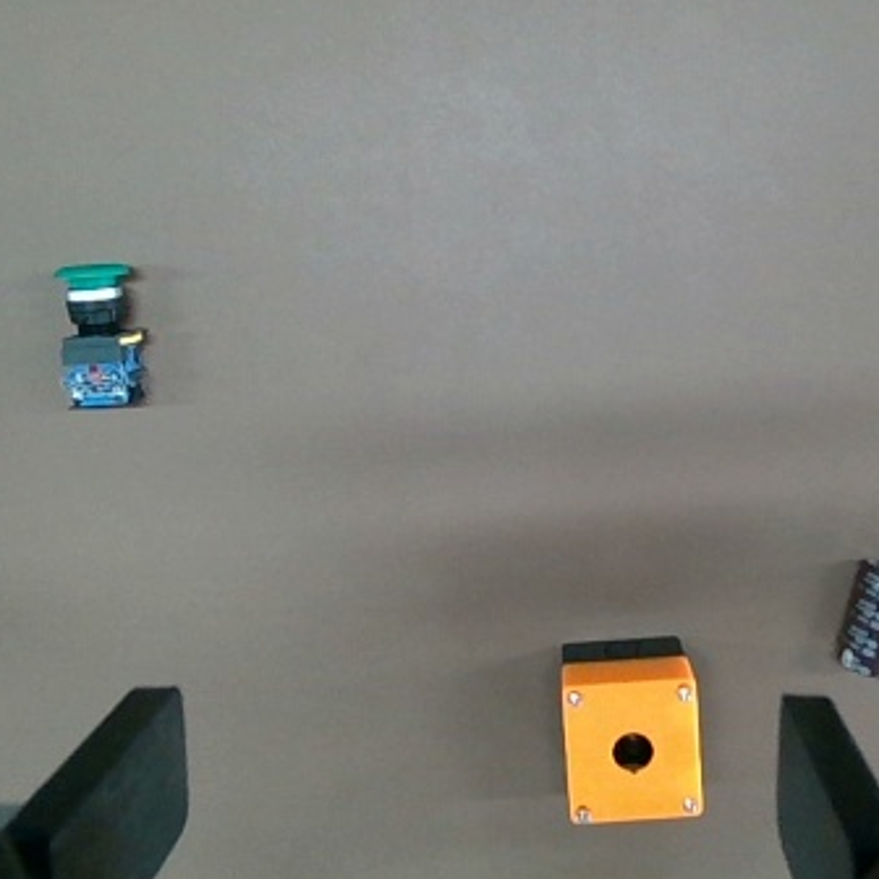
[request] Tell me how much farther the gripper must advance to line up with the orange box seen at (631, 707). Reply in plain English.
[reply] Looking down the gripper's axis, the fingertips are behind the orange box by 36.0 cm.
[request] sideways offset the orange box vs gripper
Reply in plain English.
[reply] The arm's lateral step to align the jaws with the orange box is 5.3 cm right.
